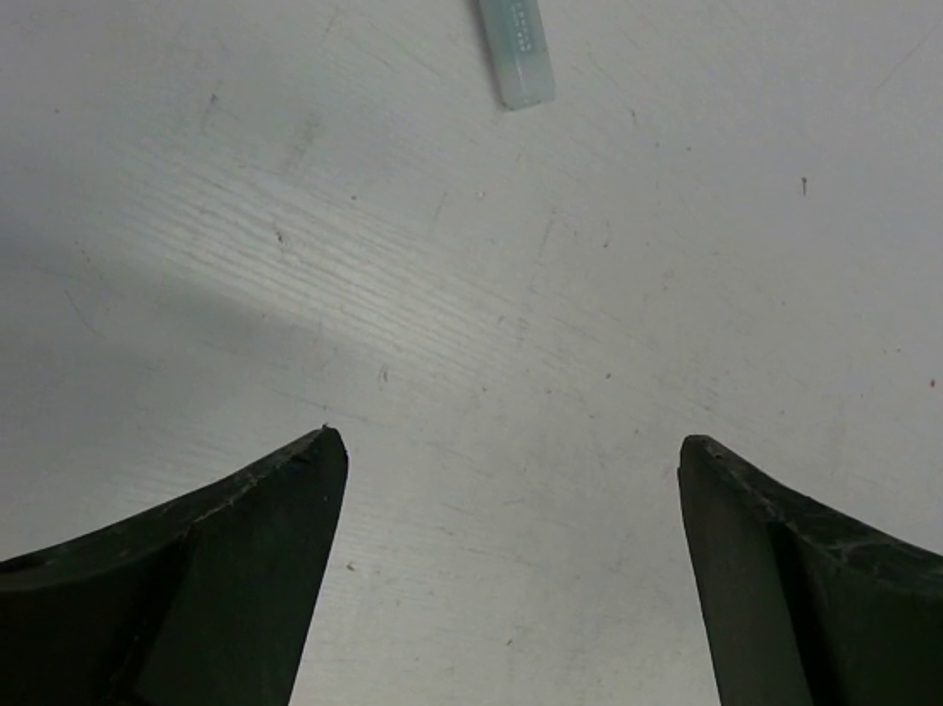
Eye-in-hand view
Along the gripper's pointing direction, how far is the fingertip plane from the pale green highlighter seen at (x=512, y=26)? Roughly is fine. Tell me briefly.
18 cm in the pointing direction.
